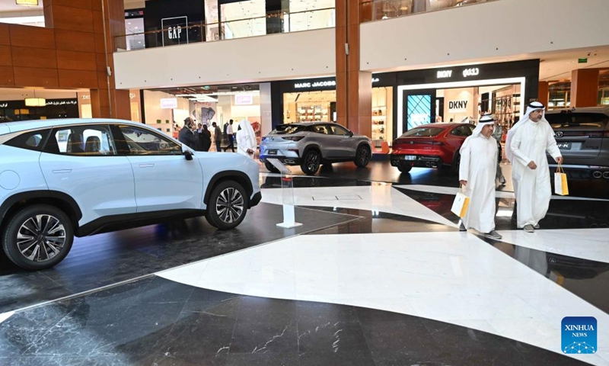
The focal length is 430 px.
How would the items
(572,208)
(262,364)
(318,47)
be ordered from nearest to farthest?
1. (262,364)
2. (572,208)
3. (318,47)

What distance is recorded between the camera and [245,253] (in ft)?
17.4

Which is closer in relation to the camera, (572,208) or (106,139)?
(106,139)

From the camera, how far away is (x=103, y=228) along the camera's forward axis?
5.14m

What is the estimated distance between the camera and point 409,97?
20844 millimetres

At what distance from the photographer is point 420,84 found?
803 inches

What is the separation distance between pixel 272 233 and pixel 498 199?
509 centimetres

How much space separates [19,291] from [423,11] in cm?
1537

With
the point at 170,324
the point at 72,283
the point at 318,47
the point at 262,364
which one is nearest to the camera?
the point at 262,364

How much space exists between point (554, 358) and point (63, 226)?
4.82 metres

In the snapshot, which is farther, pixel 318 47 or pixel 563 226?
pixel 318 47

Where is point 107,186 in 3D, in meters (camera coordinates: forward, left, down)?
(5.03, 2.31, 0.04)

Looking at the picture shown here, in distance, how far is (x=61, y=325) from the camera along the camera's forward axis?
3469 millimetres

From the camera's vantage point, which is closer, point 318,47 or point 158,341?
point 158,341

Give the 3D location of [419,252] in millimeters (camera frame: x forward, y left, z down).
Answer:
(5270, -1409, 856)

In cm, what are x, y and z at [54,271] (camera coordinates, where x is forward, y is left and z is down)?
(478, 279, 98)

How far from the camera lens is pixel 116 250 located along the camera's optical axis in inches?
219

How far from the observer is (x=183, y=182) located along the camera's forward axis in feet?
18.9

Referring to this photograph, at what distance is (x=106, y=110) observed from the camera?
22.2 metres

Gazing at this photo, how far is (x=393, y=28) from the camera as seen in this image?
638 inches

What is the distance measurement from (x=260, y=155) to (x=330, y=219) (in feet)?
22.2

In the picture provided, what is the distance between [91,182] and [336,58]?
14089mm

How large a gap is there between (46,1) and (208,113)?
1089cm
